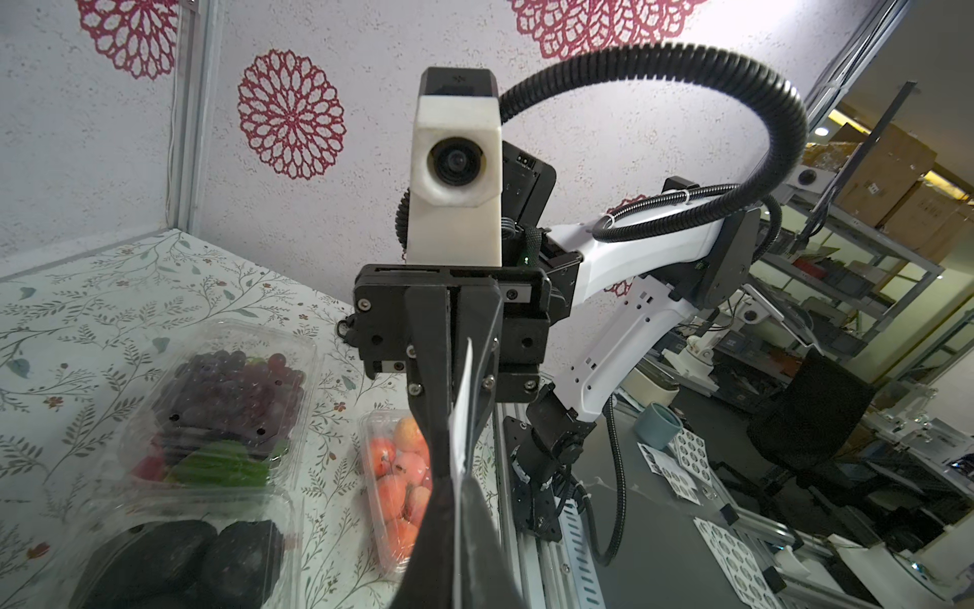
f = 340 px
Side of the dark purple box @ (231, 380) with respect to the end effector: left or right?
Left, that's it.
Lining up with the black-fruit box @ (178, 559) — what's the left/right and up/down move for the gripper? I need it in millimetres.
204 millimetres to the left and 177 millimetres down in the gripper frame.
how far forward must the claw go to be level with the black-fruit box @ (178, 559)
I need it in millimetres.
77 millimetres forward.
